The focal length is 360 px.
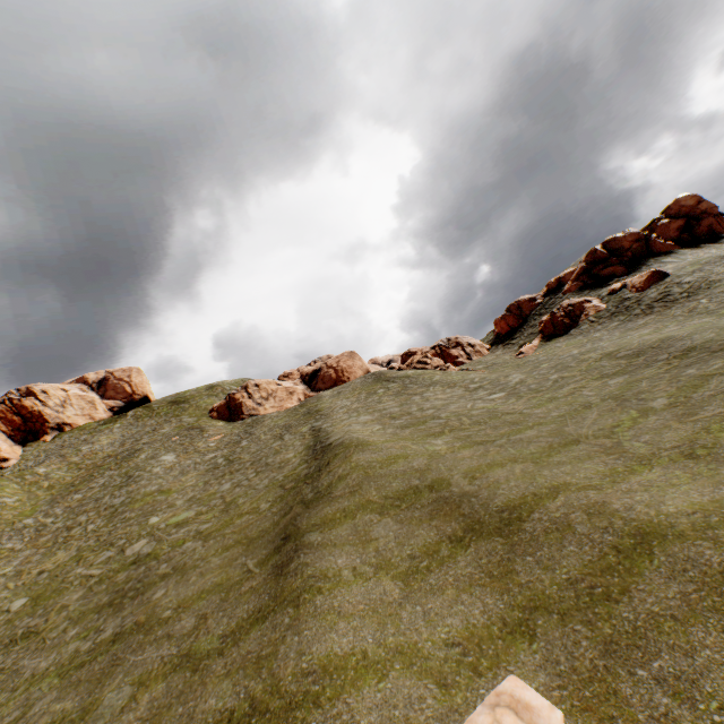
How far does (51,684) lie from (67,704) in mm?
2245

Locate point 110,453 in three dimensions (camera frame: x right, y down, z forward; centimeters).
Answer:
(-3238, 1171, 4656)

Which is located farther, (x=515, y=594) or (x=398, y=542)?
(x=398, y=542)

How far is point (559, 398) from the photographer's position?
2053 centimetres

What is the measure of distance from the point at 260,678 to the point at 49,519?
105 ft

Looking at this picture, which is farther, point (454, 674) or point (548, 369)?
point (548, 369)

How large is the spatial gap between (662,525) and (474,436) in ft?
34.8

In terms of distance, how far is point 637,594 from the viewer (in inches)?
277

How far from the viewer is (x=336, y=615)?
9078mm

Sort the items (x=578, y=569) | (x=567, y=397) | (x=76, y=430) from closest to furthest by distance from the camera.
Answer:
(x=578, y=569) < (x=567, y=397) < (x=76, y=430)

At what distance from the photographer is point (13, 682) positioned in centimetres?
1319

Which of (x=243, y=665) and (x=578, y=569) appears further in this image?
(x=243, y=665)

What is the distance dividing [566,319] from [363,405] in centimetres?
2371

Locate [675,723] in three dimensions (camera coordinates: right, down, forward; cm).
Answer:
(441, 507, 508)

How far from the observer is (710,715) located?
16.4 ft

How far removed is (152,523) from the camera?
23.9m

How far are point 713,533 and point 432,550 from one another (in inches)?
256

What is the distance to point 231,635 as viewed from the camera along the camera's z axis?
10.3 m

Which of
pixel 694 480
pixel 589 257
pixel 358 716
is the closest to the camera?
pixel 358 716

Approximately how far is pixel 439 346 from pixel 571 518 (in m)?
42.9

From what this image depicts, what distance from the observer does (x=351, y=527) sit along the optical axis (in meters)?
13.0

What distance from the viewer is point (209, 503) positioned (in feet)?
78.4

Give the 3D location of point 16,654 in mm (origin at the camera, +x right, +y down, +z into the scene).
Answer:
(-14141, 11966, 14812)
